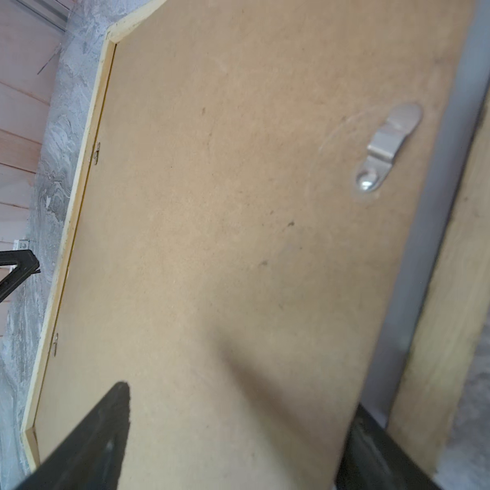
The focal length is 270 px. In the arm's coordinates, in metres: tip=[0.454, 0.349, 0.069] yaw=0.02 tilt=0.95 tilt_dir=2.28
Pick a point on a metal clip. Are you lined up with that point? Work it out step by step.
Metal clip: at (404, 118)
Spot straight below the gripper: (258, 383)
Gap right in the picture ≈ 0.062 m
Gap up in the picture ≈ 0.078 m
Picture right, in the arm's axes = (cos(yaw), sin(yaw)) = (cos(0.02), sin(0.02)) = (1.000, 0.020)
Picture up, in the arm's axes = (-sin(yaw), cos(yaw)) = (-0.020, 1.000)
Move = gap right * picture right + gap up * picture up = 0.062 * (1.000, 0.020) + 0.078 * (-0.020, 1.000) = (0.060, 0.079) m
New position = tip + move = (0.454, 0.349) + (0.060, 0.079) = (0.514, 0.428) m
Distance to move = sqrt(0.060^2 + 0.079^2) = 0.099 m
Lined up (within 0.02 m)? 0.099 >= 0.02, so no
